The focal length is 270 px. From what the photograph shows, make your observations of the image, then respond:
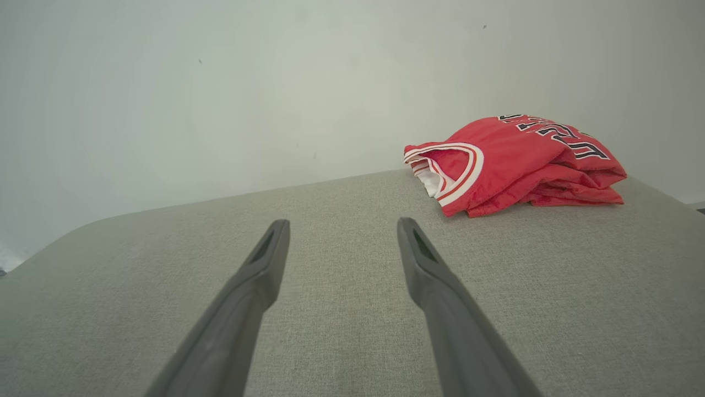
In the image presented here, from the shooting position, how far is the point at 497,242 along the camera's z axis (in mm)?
272

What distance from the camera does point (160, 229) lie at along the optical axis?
16.98 inches

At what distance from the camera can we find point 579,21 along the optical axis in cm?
48.6

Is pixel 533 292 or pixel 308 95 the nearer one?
pixel 533 292

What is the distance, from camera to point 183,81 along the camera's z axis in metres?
0.577

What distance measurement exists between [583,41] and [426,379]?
2.238 ft

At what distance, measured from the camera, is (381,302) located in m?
0.236

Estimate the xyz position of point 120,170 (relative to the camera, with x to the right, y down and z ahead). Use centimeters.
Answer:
(-60.6, -12.6, 69.0)

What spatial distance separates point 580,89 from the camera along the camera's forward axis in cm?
54.2

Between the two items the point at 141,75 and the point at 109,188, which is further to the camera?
the point at 109,188

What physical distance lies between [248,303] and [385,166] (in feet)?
1.973

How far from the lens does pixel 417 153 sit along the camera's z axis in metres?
0.406

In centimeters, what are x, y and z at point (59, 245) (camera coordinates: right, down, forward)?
(-56.4, 5.1, 49.5)

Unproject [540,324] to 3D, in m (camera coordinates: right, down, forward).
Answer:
(0.140, 0.079, 0.198)

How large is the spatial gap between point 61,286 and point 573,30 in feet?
3.084

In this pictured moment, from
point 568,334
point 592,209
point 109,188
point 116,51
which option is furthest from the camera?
point 109,188

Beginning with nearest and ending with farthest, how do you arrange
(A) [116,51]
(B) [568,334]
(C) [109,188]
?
(B) [568,334]
(A) [116,51]
(C) [109,188]

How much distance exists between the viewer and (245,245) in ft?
1.110

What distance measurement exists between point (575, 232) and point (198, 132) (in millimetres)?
725

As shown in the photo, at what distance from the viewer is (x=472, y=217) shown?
308mm

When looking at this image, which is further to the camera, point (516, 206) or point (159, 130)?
point (159, 130)

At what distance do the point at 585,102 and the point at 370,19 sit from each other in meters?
0.479

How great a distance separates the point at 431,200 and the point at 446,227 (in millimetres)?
63
